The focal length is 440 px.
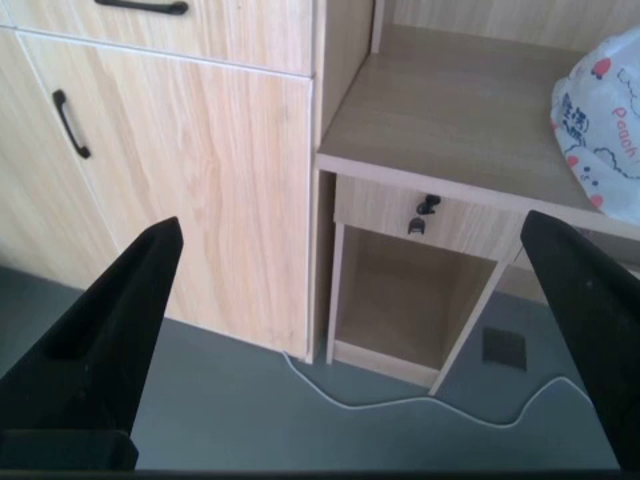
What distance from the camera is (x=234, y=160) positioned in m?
0.620

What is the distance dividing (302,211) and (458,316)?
1.378 feet

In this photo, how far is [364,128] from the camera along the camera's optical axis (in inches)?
24.22

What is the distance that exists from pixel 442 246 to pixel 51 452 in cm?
62.1

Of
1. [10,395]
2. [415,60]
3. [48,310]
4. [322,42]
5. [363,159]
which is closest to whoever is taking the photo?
[10,395]

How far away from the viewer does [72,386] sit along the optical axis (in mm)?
75

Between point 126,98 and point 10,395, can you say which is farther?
point 126,98

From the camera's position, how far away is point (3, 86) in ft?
2.106

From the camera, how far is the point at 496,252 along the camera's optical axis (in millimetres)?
628

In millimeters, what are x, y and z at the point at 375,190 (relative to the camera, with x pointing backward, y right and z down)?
(-599, 76, -66)

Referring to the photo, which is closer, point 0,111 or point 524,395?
point 0,111

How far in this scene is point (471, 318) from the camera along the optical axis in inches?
30.12

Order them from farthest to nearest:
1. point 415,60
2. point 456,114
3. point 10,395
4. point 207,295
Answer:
1. point 207,295
2. point 415,60
3. point 456,114
4. point 10,395

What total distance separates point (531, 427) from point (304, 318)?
0.568 metres

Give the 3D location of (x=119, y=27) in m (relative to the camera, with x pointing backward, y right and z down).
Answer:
(-0.522, -0.240, -0.255)

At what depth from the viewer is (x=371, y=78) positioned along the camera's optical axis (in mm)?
699

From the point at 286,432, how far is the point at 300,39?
79.5cm

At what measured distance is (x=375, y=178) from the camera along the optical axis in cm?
57.3

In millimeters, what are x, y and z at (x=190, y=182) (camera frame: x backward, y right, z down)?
(-676, -201, -89)

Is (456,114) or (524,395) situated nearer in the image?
(456,114)

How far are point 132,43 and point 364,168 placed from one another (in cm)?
32.5

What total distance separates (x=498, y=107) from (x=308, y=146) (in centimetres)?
30.1

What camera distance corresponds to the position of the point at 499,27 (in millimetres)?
780
